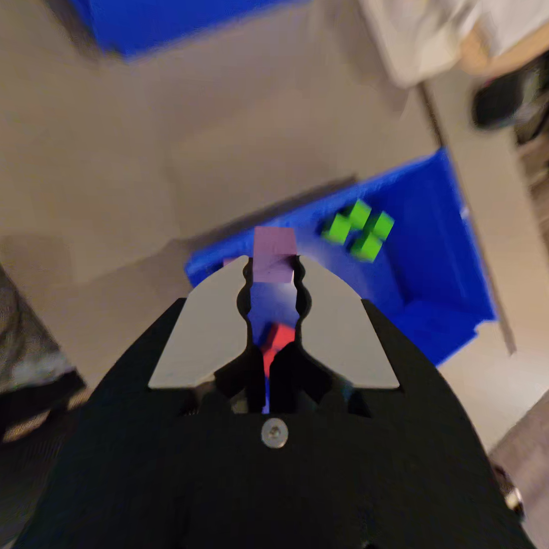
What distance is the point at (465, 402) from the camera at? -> approximately 16 inches
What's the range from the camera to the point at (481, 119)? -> approximately 15 inches
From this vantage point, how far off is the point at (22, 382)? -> approximately 13 inches
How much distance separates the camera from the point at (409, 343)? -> approximately 3 inches
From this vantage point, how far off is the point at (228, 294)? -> approximately 4 inches
